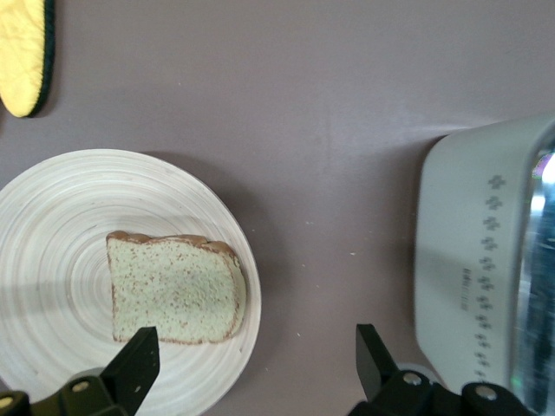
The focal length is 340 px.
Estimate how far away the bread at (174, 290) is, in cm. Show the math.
Physical span ≈ 11.2 cm
Endpoints: (173, 341), (177, 235)
Span in pixels = √((177 − 173)² + (341 − 235)²) = 106 px
Distance = focal length × physical span / span in pixels = 340 × 11.2 / 106 = 35.9 cm
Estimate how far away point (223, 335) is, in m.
0.329
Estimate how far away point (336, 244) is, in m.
0.362
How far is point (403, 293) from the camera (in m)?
0.365
